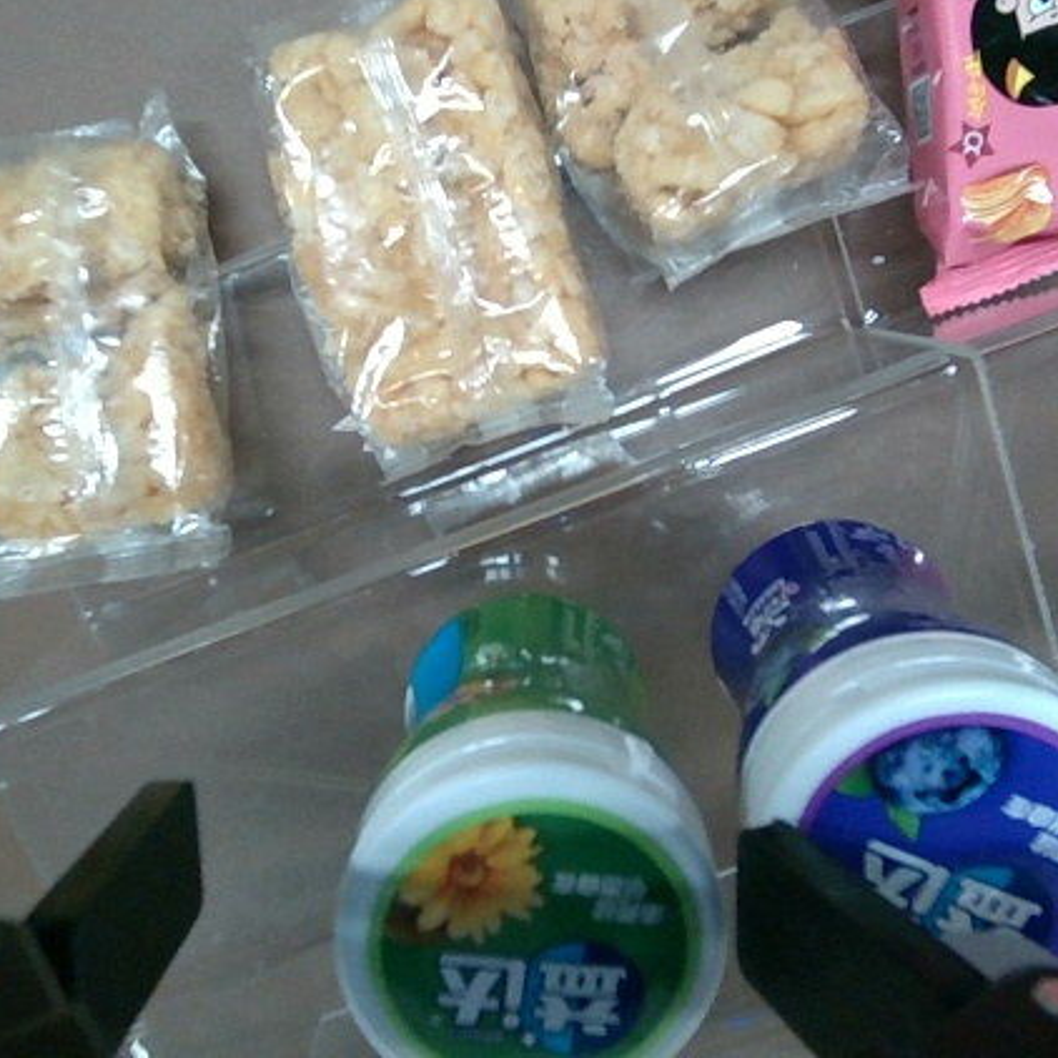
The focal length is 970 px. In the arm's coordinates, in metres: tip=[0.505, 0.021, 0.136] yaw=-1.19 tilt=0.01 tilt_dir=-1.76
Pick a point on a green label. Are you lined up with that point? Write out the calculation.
Green label: at (535, 931)
Where the gripper would land: (489, 789)
Error right in the image ≈ 0.007 m
Error up in the image ≈ -0.008 m
Image right, in the arm's axes = (cos(yaw), sin(yaw)) = (cos(-1.19), sin(-1.19)) = (0.372, -0.928)
Image up, in the arm's axes = (-sin(yaw), cos(yaw)) = (0.928, 0.372)
Move = error right × image right + error up × image up = 0.007 × (0.372, -0.928) + (-0.008) × (0.928, 0.372) = (-0.005, -0.009) m
Goal = tip + move = (0.505, 0.021) + (-0.005, -0.009) = (0.500, 0.012) m
Length of the move = √((-0.005)² + (-0.009)²) = 0.010 m
Lined up (within 0.02 m)? 0.010 < 0.02, so yes
